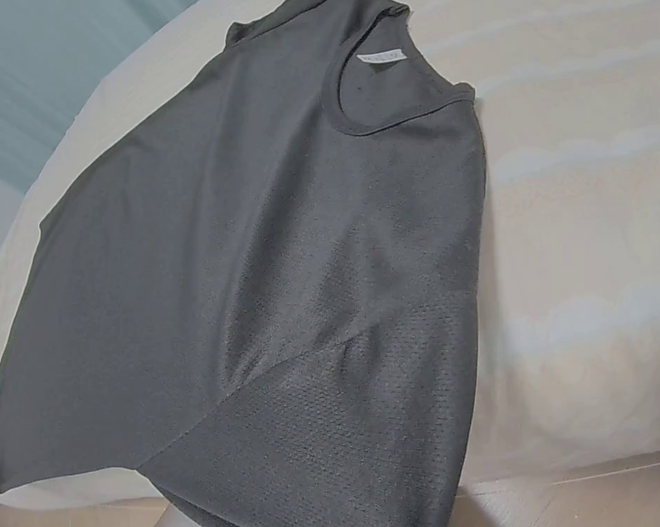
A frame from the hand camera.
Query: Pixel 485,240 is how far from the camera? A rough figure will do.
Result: Roughly 14 cm.
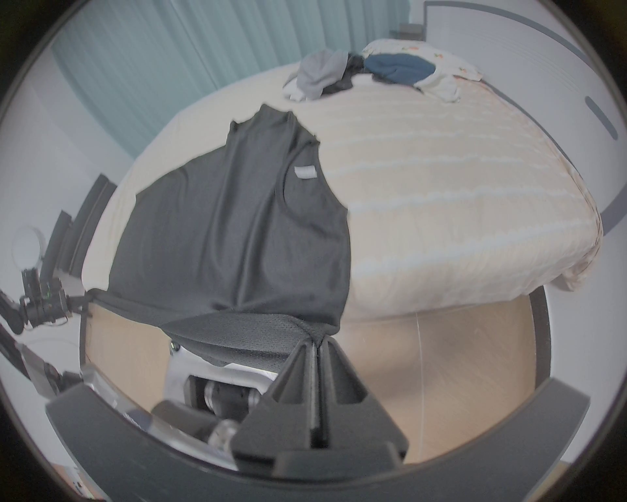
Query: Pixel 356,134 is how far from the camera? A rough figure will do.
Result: Roughly 27 cm.
